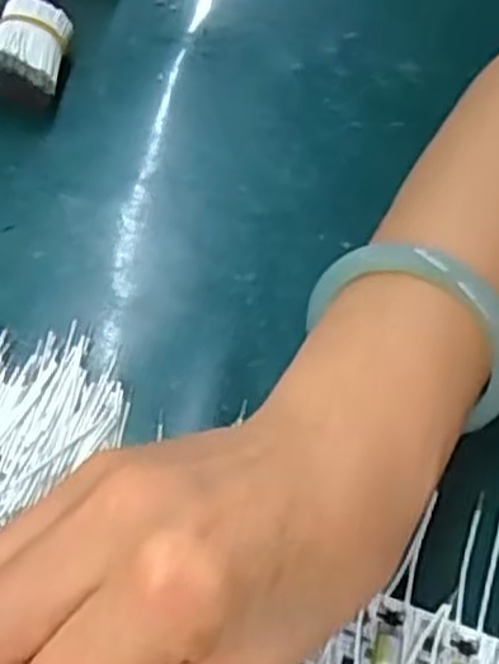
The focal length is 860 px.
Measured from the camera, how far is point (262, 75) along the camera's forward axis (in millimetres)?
431

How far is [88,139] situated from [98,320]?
106 mm

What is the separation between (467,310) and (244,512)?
0.347 ft

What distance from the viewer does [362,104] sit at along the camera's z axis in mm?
428

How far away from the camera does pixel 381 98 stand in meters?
0.432

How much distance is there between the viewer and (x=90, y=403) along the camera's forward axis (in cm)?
31.3

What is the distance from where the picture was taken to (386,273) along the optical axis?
0.938 ft

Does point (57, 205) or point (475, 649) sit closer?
point (475, 649)

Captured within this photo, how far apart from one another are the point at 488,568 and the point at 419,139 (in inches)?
8.05

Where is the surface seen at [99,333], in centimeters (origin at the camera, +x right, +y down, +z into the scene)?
(-5.9, 0.0, 33.4)

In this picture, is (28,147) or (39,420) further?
(28,147)

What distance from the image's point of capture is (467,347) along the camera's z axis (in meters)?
0.279

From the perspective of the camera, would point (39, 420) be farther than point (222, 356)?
No

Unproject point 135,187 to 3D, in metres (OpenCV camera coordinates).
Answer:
(-0.052, -0.065, 0.382)

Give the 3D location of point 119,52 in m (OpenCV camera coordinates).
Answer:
(-0.066, -0.144, 0.429)

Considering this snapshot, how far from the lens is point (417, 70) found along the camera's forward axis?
44.6 cm

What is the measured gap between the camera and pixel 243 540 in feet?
0.697

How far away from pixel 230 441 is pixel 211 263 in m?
0.128

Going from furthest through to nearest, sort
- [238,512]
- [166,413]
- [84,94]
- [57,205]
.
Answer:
1. [84,94]
2. [57,205]
3. [166,413]
4. [238,512]

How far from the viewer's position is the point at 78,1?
1.432ft

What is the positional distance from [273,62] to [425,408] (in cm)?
23.7

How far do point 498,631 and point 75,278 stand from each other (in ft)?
0.641

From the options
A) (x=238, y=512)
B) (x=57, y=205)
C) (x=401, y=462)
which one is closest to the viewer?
(x=238, y=512)
